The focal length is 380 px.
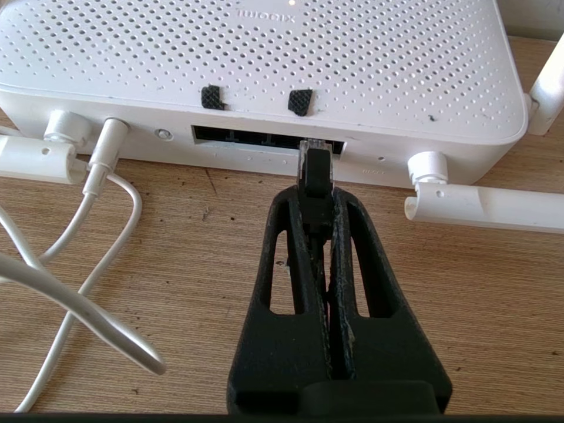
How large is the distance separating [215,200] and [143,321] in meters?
0.05

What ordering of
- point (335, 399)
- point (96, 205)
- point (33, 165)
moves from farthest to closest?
point (96, 205) → point (33, 165) → point (335, 399)

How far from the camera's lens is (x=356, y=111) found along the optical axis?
0.13 metres

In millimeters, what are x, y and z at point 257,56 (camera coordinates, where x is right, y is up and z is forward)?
(-9, 57, 141)

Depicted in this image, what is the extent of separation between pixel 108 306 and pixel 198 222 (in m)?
0.04

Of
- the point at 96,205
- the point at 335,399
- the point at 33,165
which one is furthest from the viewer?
the point at 96,205

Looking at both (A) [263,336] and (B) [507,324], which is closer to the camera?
(A) [263,336]

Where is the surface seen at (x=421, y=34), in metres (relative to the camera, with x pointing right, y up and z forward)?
(0.055, 0.070, 0.152)

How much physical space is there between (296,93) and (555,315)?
129mm

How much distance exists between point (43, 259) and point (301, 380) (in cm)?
10.2

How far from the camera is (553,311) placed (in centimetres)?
14.6

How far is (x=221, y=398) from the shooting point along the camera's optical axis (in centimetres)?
12.4

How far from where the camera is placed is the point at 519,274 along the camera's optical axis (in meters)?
0.15

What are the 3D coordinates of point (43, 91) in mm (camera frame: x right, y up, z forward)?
(-82, 42, 132)

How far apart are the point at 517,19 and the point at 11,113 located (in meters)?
0.28

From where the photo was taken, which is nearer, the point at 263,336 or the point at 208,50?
the point at 263,336

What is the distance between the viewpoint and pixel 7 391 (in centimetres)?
12.2

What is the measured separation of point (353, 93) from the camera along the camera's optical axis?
0.14m

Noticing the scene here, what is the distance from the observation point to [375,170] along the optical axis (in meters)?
0.15

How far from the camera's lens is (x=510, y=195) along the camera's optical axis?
13.6cm

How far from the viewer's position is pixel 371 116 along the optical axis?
0.13 metres

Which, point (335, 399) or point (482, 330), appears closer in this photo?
point (335, 399)

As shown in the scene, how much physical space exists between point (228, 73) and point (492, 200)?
104mm
